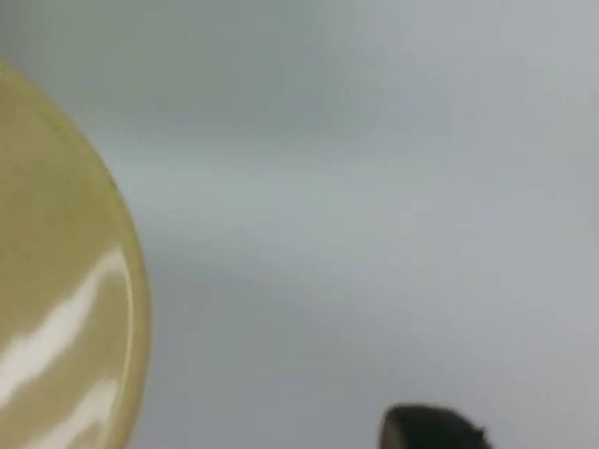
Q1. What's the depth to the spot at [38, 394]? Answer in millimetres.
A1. 233 mm.

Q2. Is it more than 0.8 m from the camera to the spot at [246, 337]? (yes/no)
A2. No.

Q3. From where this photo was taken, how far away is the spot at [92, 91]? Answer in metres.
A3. 0.43 m.

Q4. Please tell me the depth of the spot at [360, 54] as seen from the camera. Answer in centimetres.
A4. 48 cm.

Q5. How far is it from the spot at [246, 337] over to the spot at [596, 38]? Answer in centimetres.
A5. 25 cm.

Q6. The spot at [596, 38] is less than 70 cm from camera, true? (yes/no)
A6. Yes.

